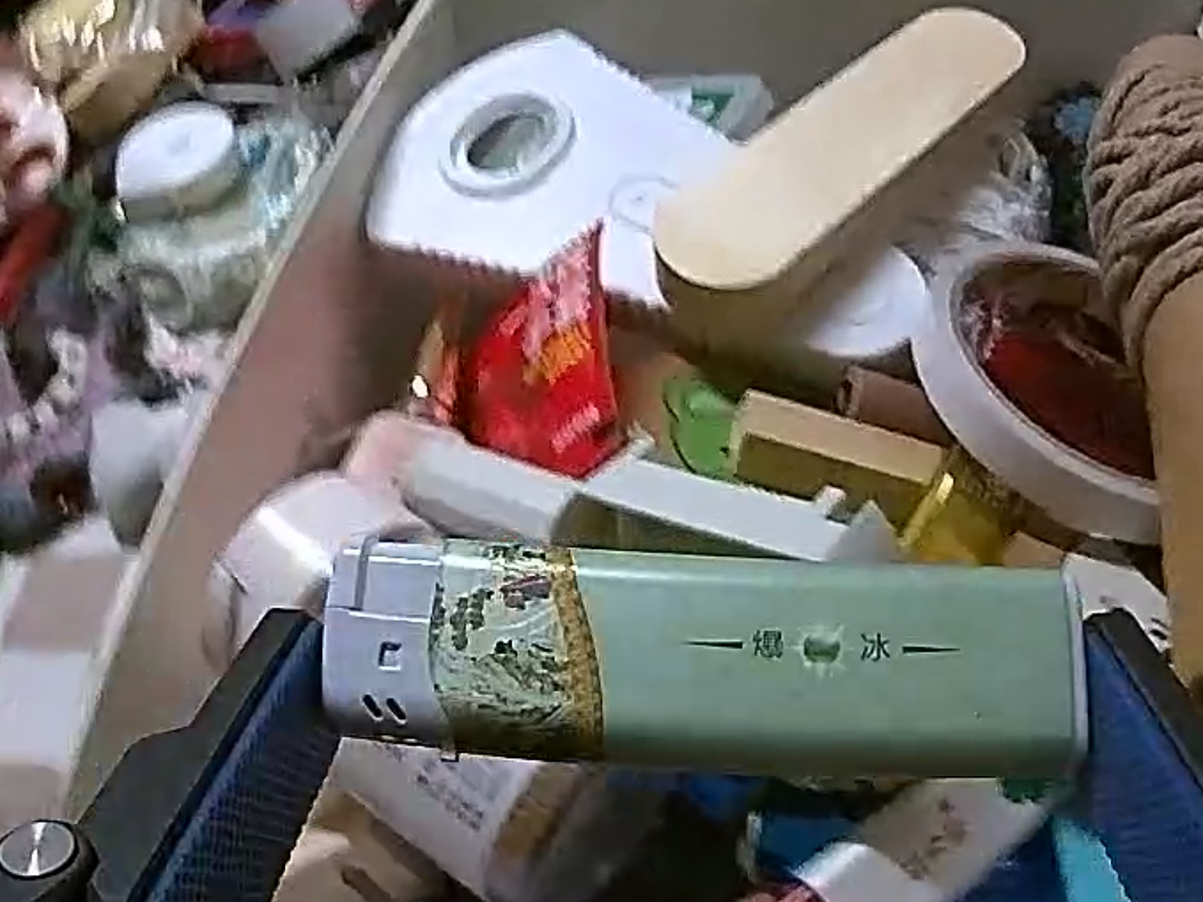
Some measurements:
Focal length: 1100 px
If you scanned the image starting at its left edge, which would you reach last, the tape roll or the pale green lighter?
The tape roll.
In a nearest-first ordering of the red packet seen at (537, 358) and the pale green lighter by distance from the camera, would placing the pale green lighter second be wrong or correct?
Wrong.
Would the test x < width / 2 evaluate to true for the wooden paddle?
No.
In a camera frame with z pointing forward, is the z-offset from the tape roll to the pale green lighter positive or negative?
Negative.
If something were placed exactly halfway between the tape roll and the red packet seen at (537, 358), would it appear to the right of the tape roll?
No.
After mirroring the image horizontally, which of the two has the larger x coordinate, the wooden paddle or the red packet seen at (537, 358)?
The red packet.
